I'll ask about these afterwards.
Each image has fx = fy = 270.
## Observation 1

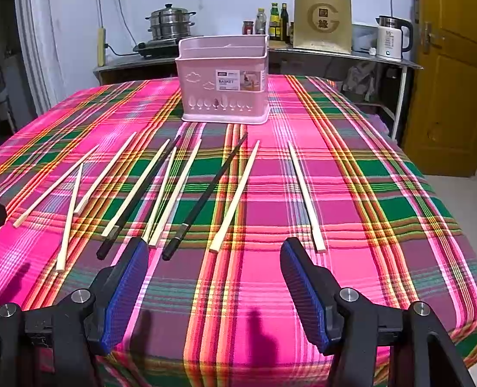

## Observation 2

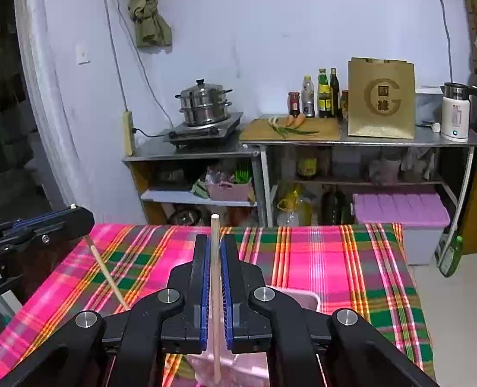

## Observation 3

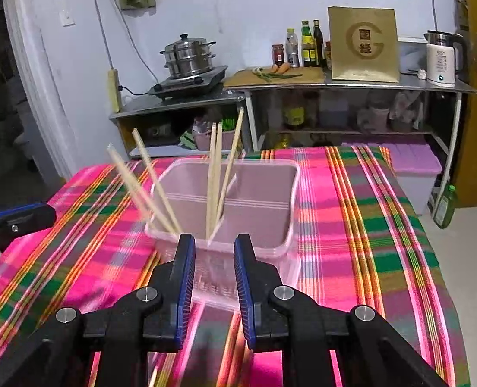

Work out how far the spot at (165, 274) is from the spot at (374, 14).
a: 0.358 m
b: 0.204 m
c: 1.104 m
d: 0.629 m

c

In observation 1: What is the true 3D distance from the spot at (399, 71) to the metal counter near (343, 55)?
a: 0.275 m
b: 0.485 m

b

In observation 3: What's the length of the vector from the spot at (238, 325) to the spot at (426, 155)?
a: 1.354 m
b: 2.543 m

a

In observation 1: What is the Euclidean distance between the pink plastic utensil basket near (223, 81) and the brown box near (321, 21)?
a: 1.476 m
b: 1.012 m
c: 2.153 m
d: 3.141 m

b

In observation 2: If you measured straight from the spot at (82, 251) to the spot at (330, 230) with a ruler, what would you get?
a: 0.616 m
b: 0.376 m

a

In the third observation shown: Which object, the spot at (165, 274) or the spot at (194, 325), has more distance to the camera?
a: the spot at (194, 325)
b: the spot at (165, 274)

a

